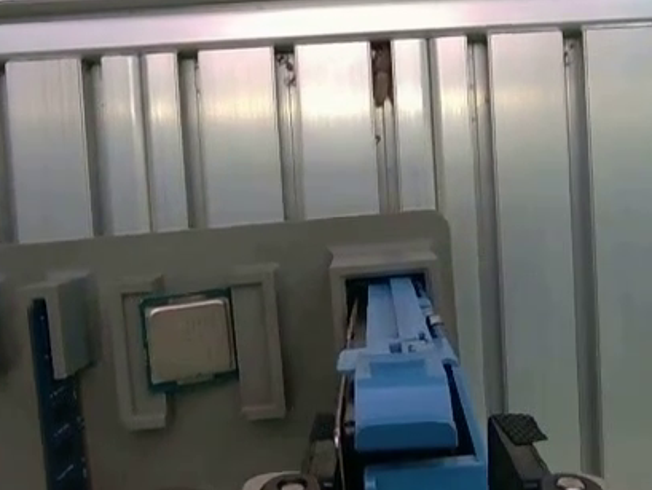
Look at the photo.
### Distance of the surface at <428, 77> from the lens in centimeters?
26 cm.

### how far between the surface at <428, 77> and the surface at <290, 268>
Give it in centimeters.
10 cm.

### Report the point-to-point distance between the surface at <560, 47> and the surface at <482, 375>. Give it in centimeters.
14 cm.

### From the camera, how far is the surface at <274, 165> in centimeters?
26 cm.

### What's the distance to the surface at <276, 221> from the camera position in centimeters?
26 cm.

### Estimate the distance from the camera to the surface at <560, 47>. Give it in centimeters.
25 cm.

### Can you measure the surface at <274, 165> to the surface at <463, 117> in centimeters?
8 cm.

### At what distance from the camera does the surface at <290, 268> appear in centimeters?
26 cm.

